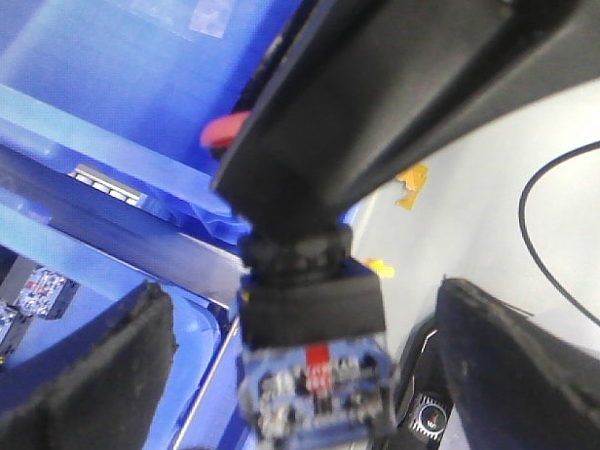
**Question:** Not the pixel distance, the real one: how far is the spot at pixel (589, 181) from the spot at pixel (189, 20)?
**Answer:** 108.5 centimeters

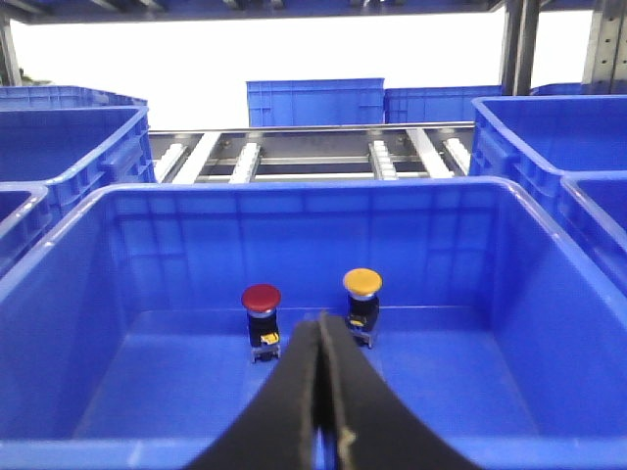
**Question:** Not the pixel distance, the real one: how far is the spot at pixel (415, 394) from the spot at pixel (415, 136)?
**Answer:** 72.8 centimeters

